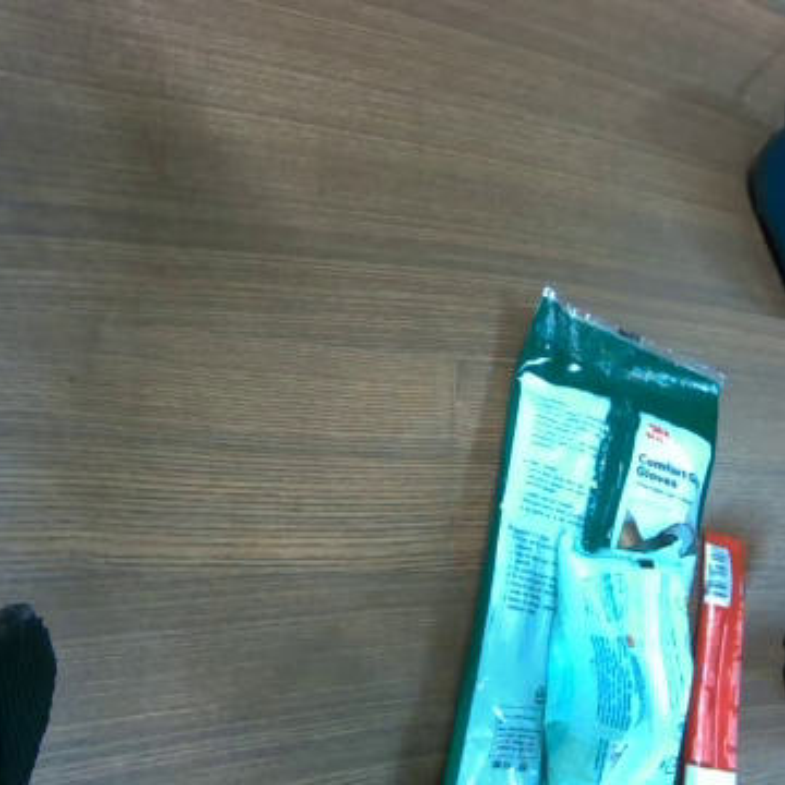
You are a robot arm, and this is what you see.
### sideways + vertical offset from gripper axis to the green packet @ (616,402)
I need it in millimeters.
102 mm right; 95 mm down

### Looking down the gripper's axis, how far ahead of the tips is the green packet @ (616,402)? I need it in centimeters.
26.2 cm

